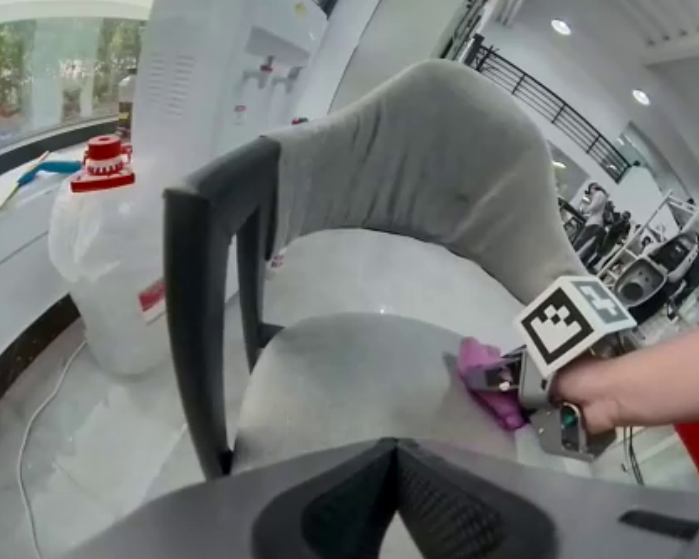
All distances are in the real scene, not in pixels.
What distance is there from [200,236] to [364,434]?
0.695 ft

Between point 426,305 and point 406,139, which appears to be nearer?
point 406,139

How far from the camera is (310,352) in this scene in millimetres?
278

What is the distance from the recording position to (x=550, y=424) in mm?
165

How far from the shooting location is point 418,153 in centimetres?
33.1

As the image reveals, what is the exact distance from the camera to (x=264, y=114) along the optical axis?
1.839ft

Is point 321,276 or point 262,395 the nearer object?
point 262,395

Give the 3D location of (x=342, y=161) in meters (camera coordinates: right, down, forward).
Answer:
(-0.010, -0.130, 0.273)

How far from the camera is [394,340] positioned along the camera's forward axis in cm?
33.8

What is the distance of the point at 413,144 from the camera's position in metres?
0.321

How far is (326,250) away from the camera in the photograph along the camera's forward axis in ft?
4.276

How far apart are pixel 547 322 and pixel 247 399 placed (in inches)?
11.12

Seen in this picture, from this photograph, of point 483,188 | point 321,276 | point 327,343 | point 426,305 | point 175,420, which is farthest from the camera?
point 426,305

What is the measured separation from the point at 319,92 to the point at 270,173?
170.0 cm

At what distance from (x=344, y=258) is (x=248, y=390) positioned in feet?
3.642

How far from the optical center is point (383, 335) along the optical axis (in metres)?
0.340

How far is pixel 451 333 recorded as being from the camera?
15.84 inches

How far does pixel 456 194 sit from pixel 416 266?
1.200m

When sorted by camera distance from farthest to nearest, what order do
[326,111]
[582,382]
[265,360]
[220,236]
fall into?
[326,111]
[265,360]
[582,382]
[220,236]

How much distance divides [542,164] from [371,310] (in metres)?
0.842

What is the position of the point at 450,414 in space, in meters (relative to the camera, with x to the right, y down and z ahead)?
(0.116, 0.160, 0.256)

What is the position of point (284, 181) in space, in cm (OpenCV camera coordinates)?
(-5.1, -7.6, 19.5)

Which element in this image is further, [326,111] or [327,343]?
[326,111]
